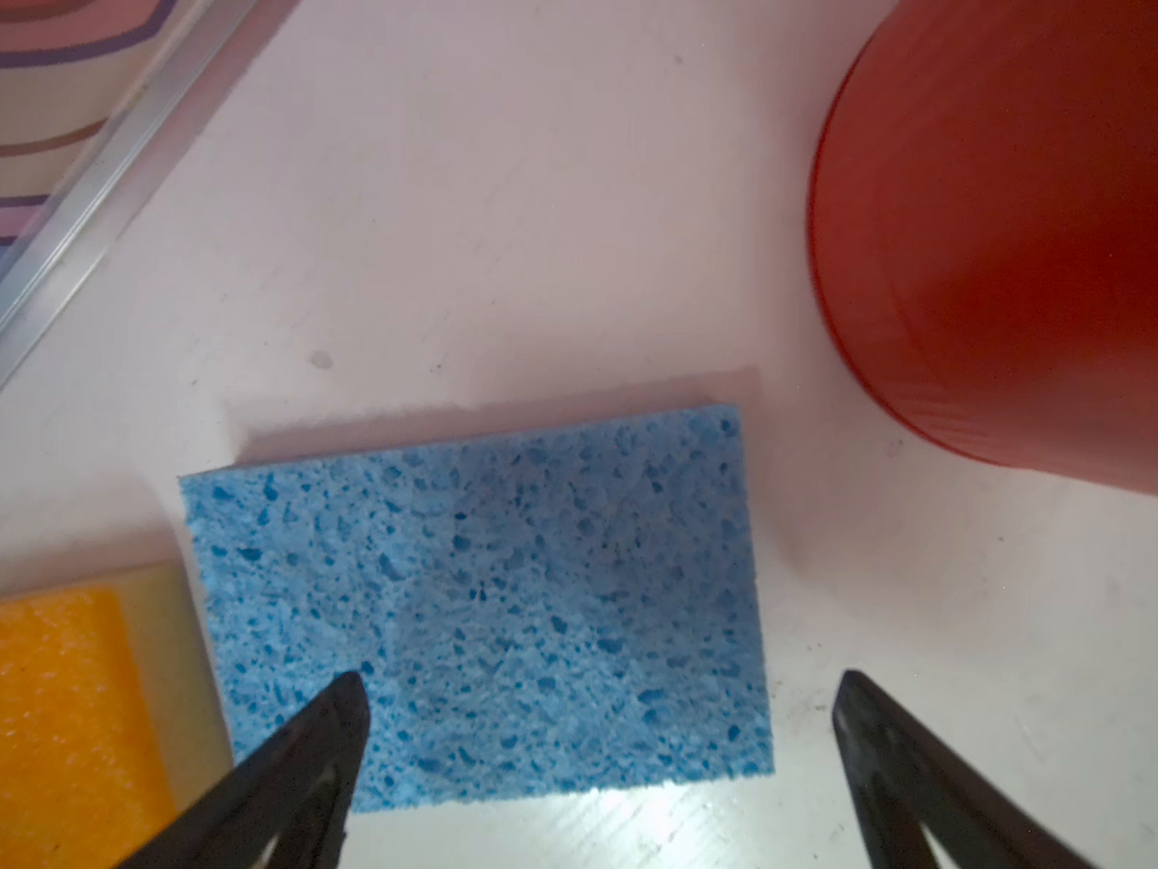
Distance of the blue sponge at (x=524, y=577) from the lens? 0.103 metres
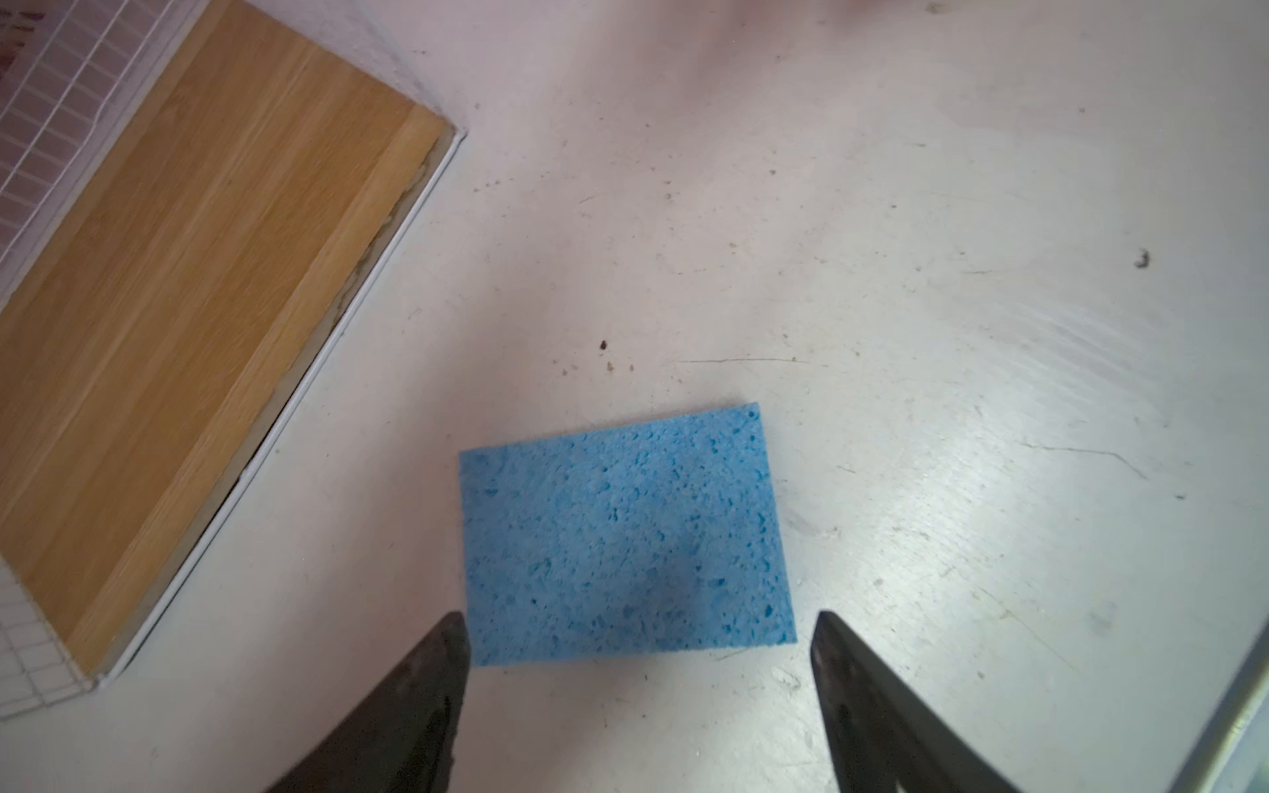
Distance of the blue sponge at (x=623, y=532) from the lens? 0.167 metres
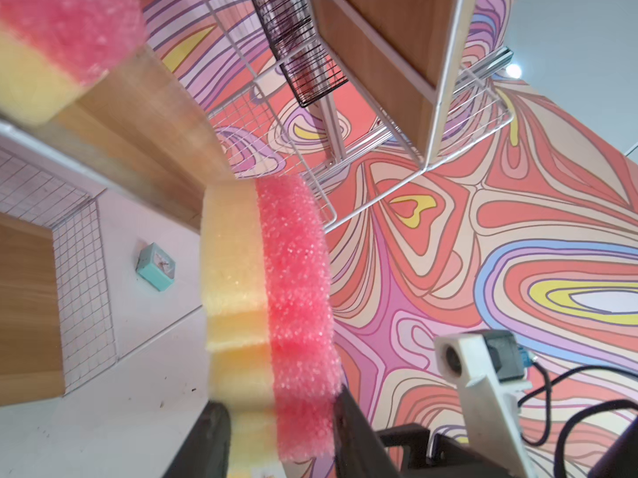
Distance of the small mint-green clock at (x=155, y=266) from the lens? 0.503 metres
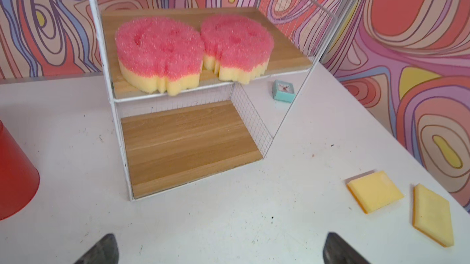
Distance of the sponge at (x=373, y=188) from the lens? 0.515 metres
